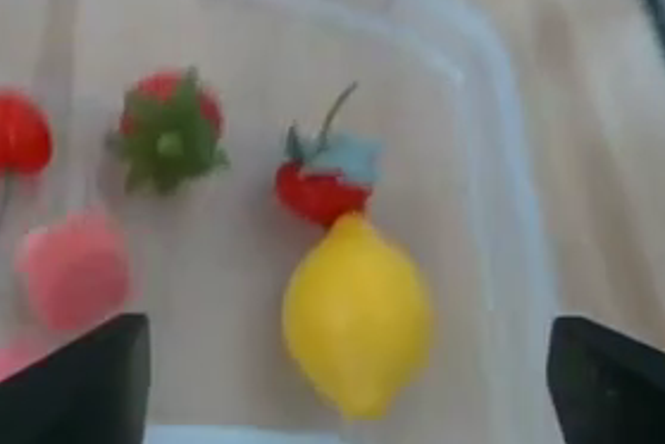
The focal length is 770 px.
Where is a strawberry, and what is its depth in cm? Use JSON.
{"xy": [163, 144], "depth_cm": 22.1}
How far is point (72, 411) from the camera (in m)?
0.076
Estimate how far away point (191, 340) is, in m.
0.231
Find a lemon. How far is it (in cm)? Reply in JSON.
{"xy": [358, 316], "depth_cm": 21.2}
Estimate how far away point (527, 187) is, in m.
0.225
